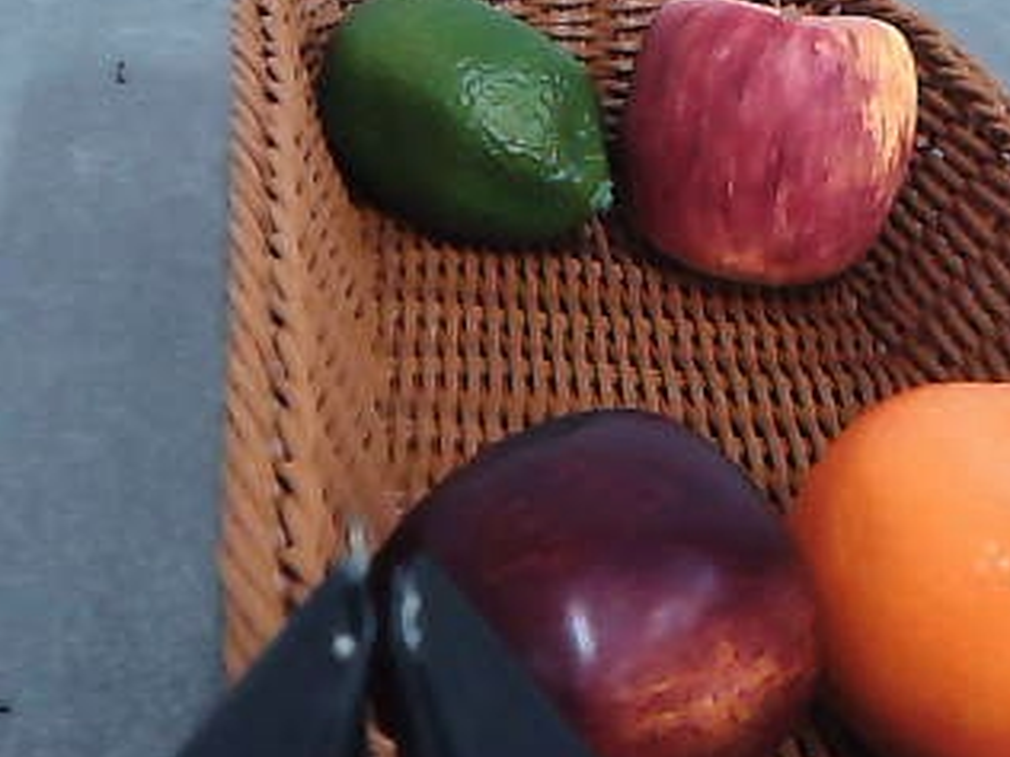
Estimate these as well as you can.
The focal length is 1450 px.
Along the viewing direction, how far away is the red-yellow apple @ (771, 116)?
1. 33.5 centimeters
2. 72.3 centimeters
1.
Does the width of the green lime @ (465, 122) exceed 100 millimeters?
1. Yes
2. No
2.
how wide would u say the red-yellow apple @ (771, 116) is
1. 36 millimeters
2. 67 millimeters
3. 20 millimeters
2.
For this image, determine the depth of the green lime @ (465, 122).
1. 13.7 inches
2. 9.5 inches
1.
